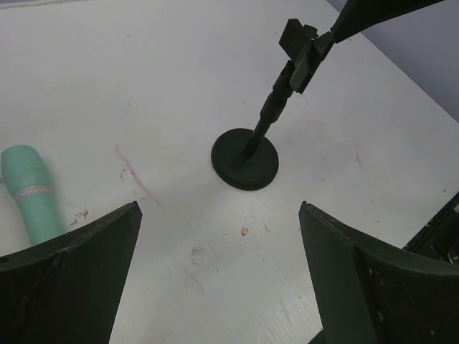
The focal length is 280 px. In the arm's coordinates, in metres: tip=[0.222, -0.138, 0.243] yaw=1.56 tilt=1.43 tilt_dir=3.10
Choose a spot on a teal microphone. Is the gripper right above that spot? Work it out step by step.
Teal microphone: pixel (24, 171)
Spot straight below the gripper: (181, 287)
Gap right in the picture ≈ -0.195 m
Gap up in the picture ≈ 0.110 m
Picture right, in the arm's axes = (cos(yaw), sin(yaw)) = (cos(1.56), sin(1.56)) = (0.011, 1.000)
Picture up, in the arm's axes = (-sin(yaw), cos(yaw)) = (-1.000, 0.011)
Move = gap right × picture right + gap up × picture up = -0.195 × (0.011, 1.000) + 0.110 × (-1.000, 0.011) = (-0.112, -0.194) m
Target = tip + move = (0.222, -0.138) + (-0.112, -0.194) = (0.110, -0.332) m
Length of the move = √((-0.112)² + (-0.194)²) = 0.224 m
Lined up (within 0.02 m)? 0.224 ≥ 0.02, so no
